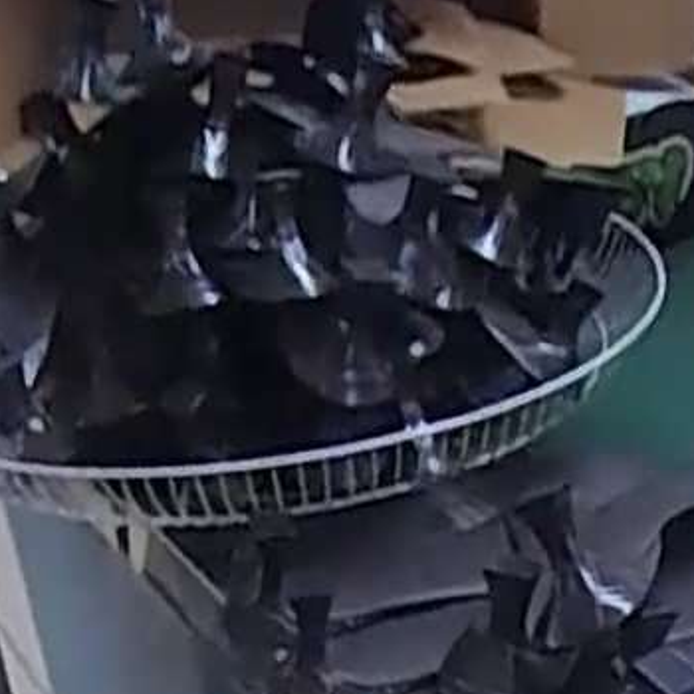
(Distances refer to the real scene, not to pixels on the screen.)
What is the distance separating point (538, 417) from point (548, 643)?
0.166 metres

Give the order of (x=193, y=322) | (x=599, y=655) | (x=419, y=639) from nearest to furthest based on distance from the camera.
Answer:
(x=599, y=655) → (x=419, y=639) → (x=193, y=322)

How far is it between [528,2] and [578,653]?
94.0 cm

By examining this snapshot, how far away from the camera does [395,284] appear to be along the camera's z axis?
706mm

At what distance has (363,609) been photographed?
0.664 metres

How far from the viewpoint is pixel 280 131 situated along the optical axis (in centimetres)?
78.0

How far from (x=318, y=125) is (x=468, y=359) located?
135 mm

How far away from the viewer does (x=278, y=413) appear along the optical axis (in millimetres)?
684

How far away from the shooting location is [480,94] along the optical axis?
1.188m

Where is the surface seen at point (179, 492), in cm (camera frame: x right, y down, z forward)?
(-7.5, 6.5, 68.2)

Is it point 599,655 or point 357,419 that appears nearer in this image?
point 599,655

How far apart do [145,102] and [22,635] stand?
778mm

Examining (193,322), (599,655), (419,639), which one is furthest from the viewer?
(193,322)

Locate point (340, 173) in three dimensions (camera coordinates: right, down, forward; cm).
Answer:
(-0.3, -8.2, 73.6)

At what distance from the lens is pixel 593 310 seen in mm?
784

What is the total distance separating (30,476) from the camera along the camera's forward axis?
70.3cm

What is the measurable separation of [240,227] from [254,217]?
0.018 metres

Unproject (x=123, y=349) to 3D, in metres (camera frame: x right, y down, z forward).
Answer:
(-0.108, 0.002, 0.744)

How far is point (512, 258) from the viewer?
0.780 metres

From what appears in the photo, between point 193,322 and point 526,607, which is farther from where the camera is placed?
point 193,322

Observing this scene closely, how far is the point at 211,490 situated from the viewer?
677 millimetres

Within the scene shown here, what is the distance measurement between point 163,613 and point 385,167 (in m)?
0.837

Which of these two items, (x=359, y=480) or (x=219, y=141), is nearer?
(x=359, y=480)
